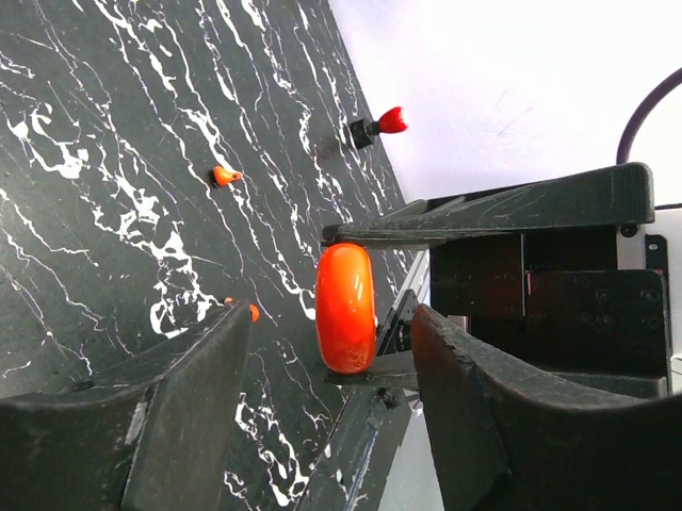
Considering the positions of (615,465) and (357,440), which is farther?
(357,440)

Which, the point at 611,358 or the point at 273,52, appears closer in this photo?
the point at 611,358

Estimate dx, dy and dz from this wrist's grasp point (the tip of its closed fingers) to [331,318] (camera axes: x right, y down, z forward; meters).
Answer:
(0.001, 0.001, -0.008)

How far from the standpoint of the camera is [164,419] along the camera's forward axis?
83 millimetres

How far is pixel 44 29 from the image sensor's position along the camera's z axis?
0.253 meters

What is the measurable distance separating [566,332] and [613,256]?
0.038 m

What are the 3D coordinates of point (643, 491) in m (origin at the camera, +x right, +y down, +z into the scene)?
(0.031, 0.023, 0.041)

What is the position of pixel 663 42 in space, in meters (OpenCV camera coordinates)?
(0.443, -0.291, 0.556)

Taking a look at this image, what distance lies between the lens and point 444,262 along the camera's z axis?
0.217m

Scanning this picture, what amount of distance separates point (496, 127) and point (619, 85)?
0.173 m

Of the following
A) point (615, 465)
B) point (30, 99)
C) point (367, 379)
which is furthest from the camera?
point (30, 99)

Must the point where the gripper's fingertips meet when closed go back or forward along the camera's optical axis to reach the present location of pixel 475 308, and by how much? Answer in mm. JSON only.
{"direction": "forward", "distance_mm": 55}

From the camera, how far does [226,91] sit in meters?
0.389

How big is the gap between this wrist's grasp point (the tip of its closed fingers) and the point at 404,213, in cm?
8.0

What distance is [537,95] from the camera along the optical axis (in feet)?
2.092

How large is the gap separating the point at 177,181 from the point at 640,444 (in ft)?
1.061

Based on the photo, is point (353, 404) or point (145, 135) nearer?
point (145, 135)

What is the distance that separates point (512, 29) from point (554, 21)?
5.6 centimetres

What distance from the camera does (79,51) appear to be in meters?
0.270

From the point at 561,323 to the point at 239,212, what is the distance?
0.895ft

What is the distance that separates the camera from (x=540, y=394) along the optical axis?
0.067m

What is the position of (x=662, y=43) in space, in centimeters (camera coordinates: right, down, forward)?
(44.3, -29.0, 55.7)

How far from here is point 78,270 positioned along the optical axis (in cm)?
24.1

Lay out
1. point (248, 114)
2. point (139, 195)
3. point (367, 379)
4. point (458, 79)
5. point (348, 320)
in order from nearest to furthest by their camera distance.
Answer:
point (348, 320), point (367, 379), point (139, 195), point (248, 114), point (458, 79)

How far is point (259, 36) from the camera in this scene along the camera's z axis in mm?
455

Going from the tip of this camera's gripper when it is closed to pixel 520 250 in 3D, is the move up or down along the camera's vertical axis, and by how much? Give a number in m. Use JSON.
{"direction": "up", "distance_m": 0.022}

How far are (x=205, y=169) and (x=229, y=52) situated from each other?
141mm
